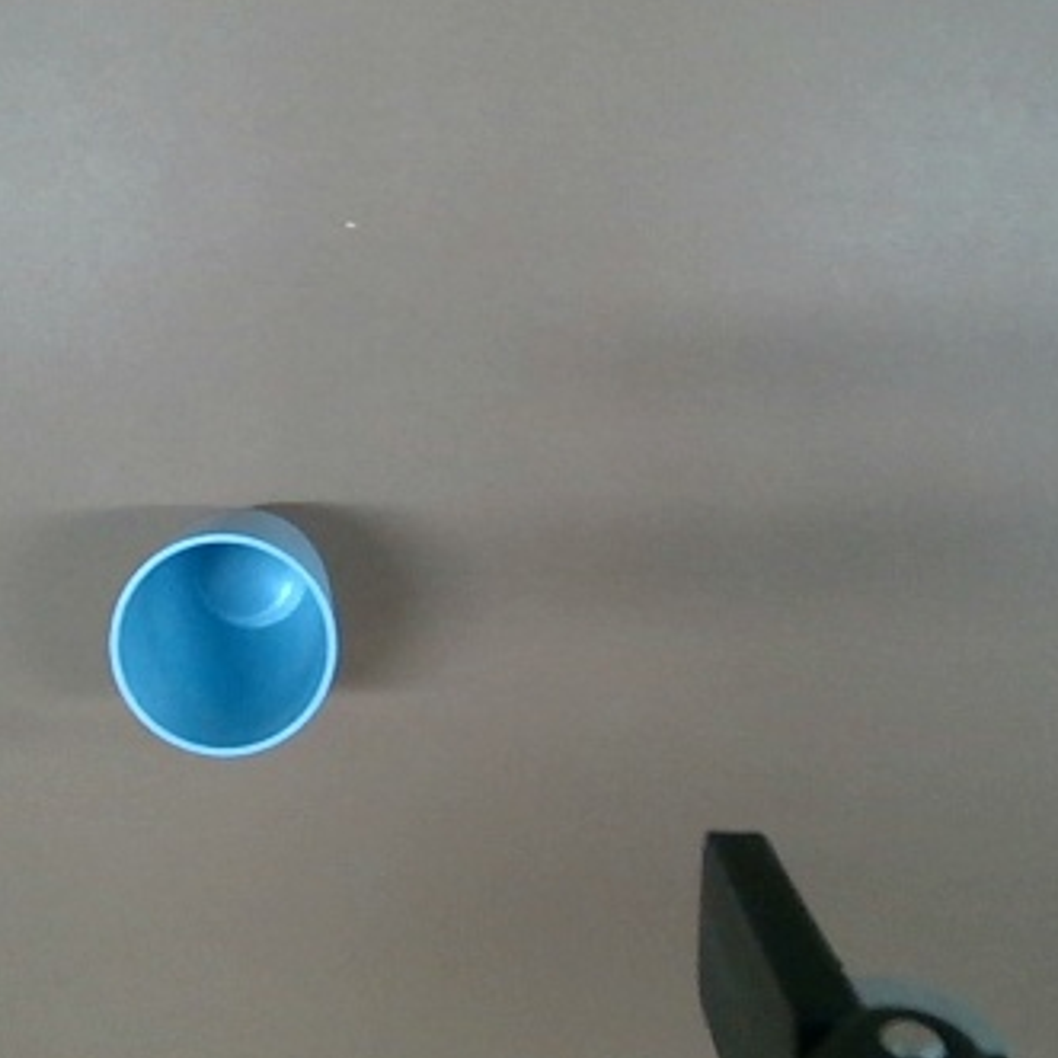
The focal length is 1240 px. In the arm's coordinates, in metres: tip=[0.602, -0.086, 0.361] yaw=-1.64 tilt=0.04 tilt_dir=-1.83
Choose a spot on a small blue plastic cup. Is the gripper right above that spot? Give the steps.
Small blue plastic cup: pixel (225, 640)
Where the gripper would land: (360, 495)
Gap right in the image ~ -0.059 m
Gap up in the image ~ -0.060 m
Image right, in the arm's axes = (cos(yaw), sin(yaw)) = (cos(-1.64), sin(-1.64)) = (-0.069, -0.998)
Image up, in the arm's axes = (-sin(yaw), cos(yaw)) = (0.998, -0.069)
Move = gap right * image right + gap up * image up = -0.059 * (-0.069, -0.998) + (-0.060) * (0.998, -0.069) = (-0.056, 0.063) m
New position = tip + move = (0.602, -0.086) + (-0.056, 0.063) = (0.546, -0.023) m
Length of the move = sqrt((-0.056)**2 + 0.063**2) = 0.084 m
Lined up (within 0.02 m)? 0.084 >= 0.02, so no
